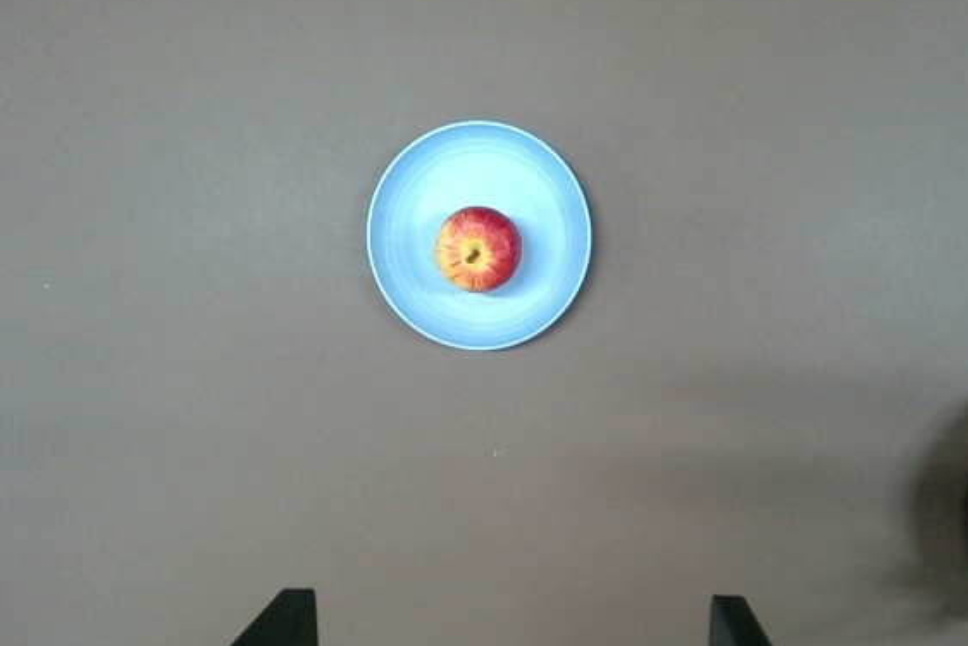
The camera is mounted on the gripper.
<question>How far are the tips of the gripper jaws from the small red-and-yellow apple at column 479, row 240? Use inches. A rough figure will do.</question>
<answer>about 17 inches</answer>
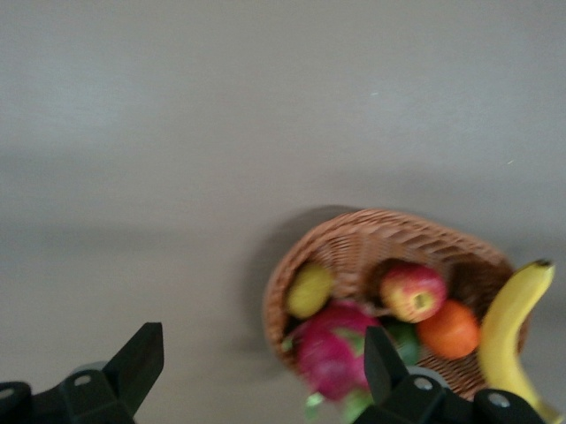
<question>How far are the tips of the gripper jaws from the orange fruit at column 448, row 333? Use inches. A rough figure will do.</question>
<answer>about 13 inches</answer>
